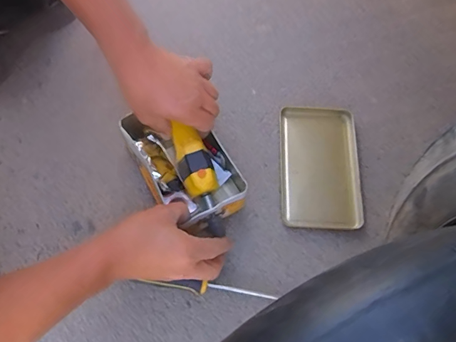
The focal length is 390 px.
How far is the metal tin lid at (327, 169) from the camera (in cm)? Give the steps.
Edge pixels: (321, 108), (321, 229)
True size ≈ 16.4 cm
Size in pixels = 229 − 108 = 121 px
Depth = focal length × true size ÷ size in pixels = 390 × 16.4 ÷ 121 = 52.9 cm
